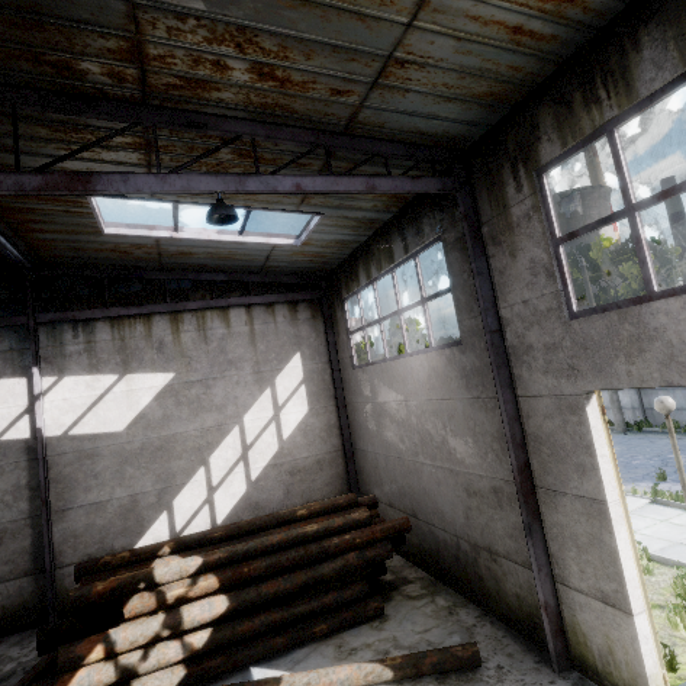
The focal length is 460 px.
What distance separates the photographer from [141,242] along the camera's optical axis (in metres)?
10.8

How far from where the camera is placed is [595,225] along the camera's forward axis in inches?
216

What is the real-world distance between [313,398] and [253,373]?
199cm

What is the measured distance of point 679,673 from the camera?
6525 millimetres

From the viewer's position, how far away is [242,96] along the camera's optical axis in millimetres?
5811

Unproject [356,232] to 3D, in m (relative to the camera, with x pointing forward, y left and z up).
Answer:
(11.00, -0.32, 2.67)

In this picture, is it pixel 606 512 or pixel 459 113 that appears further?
pixel 459 113

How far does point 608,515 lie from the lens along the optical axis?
5.86 m

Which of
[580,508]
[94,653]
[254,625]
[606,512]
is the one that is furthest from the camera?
[254,625]

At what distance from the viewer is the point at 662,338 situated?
192 inches

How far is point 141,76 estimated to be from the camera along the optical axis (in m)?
5.35

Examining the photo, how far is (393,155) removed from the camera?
7.03 m

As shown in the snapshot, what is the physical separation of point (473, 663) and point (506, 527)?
198cm

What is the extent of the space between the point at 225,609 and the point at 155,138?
7.68 meters

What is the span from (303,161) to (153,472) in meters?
9.24

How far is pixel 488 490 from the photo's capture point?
8.13 m

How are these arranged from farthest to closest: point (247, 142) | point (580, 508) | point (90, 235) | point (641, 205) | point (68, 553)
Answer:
1. point (68, 553)
2. point (90, 235)
3. point (247, 142)
4. point (580, 508)
5. point (641, 205)

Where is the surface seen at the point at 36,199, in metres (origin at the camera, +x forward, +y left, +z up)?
(8.34, 5.56, 2.63)

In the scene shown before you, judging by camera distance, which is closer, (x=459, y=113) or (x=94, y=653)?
(x=459, y=113)

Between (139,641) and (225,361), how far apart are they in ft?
23.4

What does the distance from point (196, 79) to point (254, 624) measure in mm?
8609

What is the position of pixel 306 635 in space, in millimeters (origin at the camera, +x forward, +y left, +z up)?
(8557, 639, -5174)

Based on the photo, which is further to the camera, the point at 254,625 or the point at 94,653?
the point at 254,625
